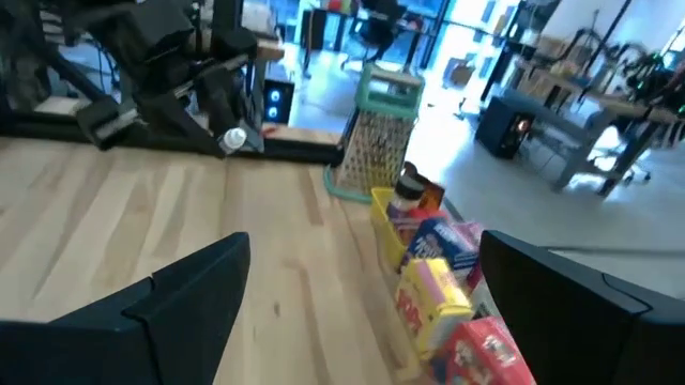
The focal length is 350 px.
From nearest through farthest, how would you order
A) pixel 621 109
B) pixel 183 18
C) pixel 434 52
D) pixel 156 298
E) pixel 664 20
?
1. pixel 156 298
2. pixel 183 18
3. pixel 621 109
4. pixel 664 20
5. pixel 434 52

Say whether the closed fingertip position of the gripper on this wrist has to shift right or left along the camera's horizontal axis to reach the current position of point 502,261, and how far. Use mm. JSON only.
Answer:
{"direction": "right", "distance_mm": 34}

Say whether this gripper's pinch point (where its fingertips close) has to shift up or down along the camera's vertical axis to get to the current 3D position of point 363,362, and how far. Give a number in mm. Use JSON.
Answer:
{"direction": "down", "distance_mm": 180}

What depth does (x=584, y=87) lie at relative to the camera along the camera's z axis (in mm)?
2930

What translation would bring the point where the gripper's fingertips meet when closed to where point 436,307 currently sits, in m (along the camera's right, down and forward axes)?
(0.081, 0.093, 0.223)

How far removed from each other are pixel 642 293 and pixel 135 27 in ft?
1.11

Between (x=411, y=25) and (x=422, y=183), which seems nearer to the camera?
(x=422, y=183)

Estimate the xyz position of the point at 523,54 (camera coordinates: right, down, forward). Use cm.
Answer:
(195.1, -145.3, 368.5)

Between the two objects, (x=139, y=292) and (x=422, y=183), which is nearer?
(x=139, y=292)

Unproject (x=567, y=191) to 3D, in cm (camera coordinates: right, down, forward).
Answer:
(205.9, 1.3, 313.9)

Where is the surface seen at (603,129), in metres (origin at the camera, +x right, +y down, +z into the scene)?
(2.191, -0.505, 2.883)

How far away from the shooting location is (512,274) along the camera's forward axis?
0.09 metres

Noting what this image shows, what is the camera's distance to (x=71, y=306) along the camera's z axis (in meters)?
0.38

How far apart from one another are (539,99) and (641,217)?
4.589 ft

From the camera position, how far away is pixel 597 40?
344.2cm

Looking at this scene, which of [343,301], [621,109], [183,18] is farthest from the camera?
[621,109]

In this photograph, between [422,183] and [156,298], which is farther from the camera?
[422,183]

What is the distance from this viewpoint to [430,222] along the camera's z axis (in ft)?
1.45

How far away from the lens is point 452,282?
0.36 metres

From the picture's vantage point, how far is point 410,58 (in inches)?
168.94

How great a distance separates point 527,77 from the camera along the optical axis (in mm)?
3481

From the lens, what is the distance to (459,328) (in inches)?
12.87

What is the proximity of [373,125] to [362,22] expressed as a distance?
3.80 meters

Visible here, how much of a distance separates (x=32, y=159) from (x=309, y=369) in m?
0.56

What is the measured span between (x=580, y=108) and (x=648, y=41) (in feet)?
3.43

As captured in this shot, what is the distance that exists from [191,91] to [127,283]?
0.808 ft

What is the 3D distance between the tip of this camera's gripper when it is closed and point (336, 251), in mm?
447
